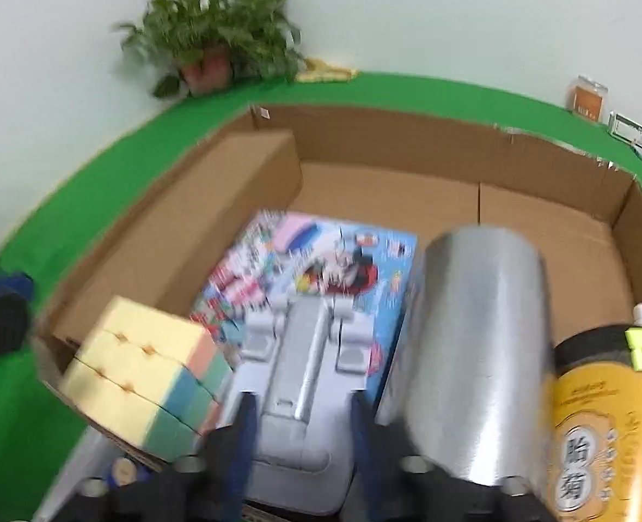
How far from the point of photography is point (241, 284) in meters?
0.204

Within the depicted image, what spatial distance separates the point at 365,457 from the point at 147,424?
0.270ft

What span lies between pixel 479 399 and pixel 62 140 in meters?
0.889

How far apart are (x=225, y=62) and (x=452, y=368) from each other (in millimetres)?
918

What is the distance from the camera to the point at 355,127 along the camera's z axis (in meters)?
0.345

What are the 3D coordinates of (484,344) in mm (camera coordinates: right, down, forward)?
(62, 29, 112)

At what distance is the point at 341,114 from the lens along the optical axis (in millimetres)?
343

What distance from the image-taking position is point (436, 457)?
0.089 meters

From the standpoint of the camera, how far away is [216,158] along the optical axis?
11.56 inches

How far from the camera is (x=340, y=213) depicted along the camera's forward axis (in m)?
0.305

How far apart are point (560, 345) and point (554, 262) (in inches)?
5.22

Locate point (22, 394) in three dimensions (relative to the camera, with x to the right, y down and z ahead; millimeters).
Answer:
(-299, 118, 214)

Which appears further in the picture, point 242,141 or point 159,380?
point 242,141

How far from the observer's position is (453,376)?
4.26 inches

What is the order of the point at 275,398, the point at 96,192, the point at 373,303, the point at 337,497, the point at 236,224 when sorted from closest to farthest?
1. the point at 337,497
2. the point at 275,398
3. the point at 373,303
4. the point at 236,224
5. the point at 96,192

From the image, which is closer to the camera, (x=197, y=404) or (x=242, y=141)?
(x=197, y=404)

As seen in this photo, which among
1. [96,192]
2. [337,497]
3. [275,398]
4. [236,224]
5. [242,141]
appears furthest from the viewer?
[96,192]

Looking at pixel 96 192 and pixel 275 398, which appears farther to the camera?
pixel 96 192

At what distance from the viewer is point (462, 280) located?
0.138m

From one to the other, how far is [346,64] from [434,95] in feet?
0.959

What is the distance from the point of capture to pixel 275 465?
121 millimetres

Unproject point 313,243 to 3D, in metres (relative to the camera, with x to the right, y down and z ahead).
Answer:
(-0.005, -0.011, 0.224)

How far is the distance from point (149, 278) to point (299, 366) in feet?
0.361
